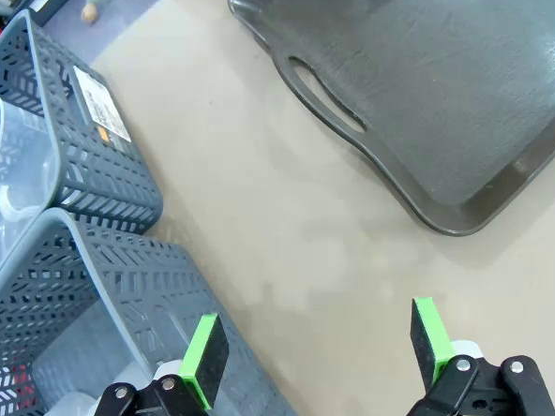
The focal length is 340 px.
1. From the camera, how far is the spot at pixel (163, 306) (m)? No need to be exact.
About 0.18 m
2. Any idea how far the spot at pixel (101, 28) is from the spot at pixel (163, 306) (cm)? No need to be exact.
About 204 cm
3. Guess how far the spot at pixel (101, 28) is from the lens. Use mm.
About 1599 mm
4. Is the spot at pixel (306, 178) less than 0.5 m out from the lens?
Yes
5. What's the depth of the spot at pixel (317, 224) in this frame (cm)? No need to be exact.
About 25 cm
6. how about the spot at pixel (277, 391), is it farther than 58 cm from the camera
No
